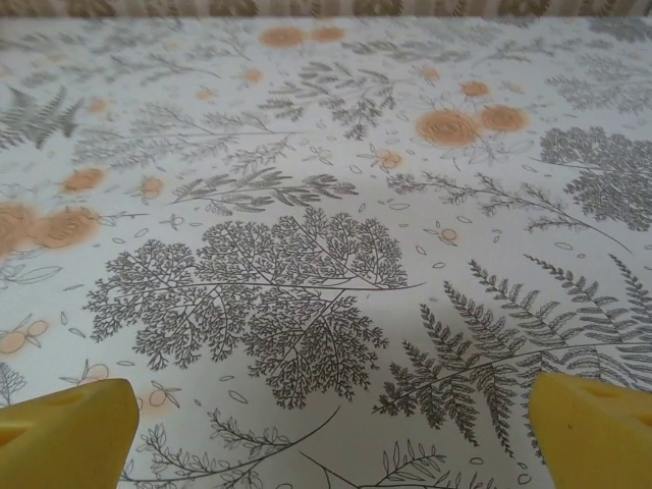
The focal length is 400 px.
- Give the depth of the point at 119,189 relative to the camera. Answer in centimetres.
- From the look of it, the point at 119,189 is 23.7 centimeters from the camera.
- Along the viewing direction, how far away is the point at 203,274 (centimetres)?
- In this image, the depth of the point at 203,274 is roughly 20.0 centimeters.
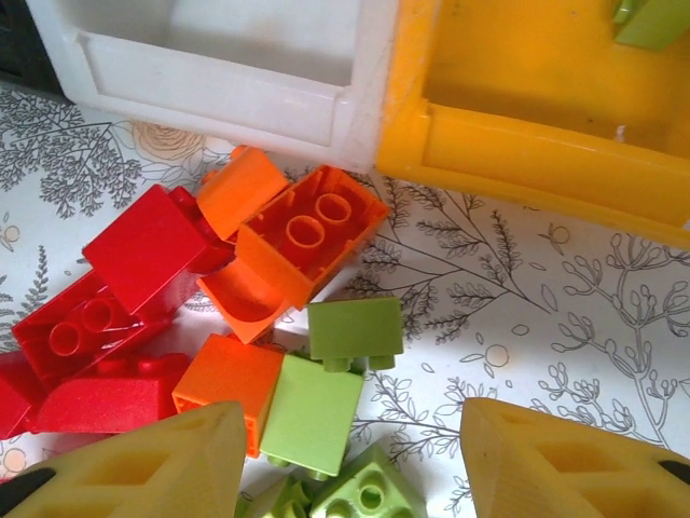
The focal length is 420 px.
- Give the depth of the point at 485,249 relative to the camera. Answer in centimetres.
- From the look of it, the point at 485,249 is 17.1 centimeters from the camera.
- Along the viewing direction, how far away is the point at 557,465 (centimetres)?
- In this image, the depth of the point at 557,465 is roughly 7.2 centimeters.
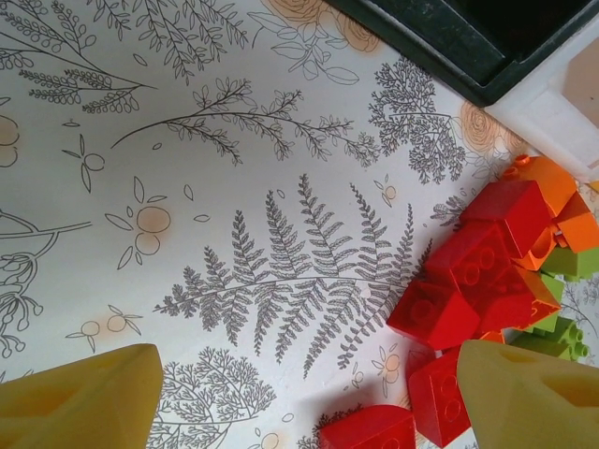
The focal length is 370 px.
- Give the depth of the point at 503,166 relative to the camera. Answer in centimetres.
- From the look of it, the point at 503,166 is 25.4 centimeters from the camera.
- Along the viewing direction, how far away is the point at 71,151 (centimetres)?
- In this image, the depth of the point at 71,151 is roughly 13.3 centimeters.
